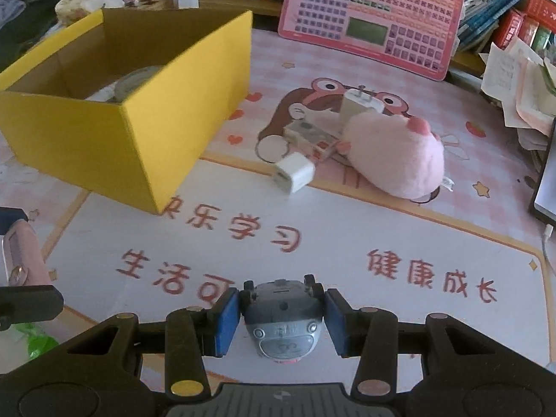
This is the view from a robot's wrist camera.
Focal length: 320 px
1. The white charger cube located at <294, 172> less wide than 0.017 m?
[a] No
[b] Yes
a
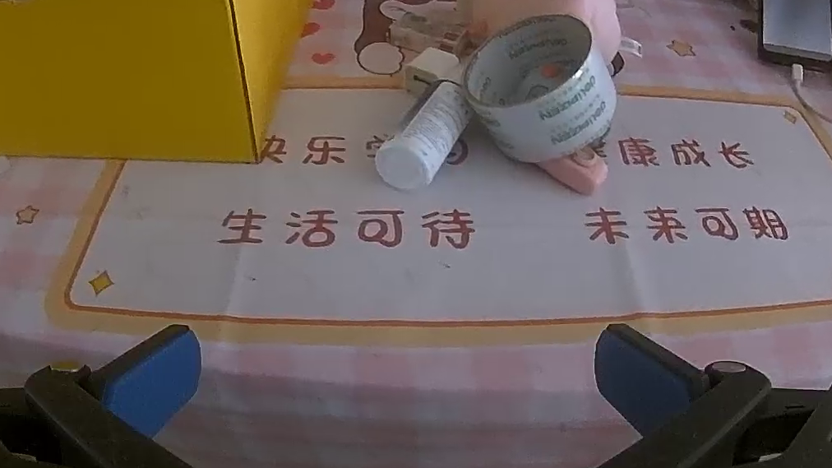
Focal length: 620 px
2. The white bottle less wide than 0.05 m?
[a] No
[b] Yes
b
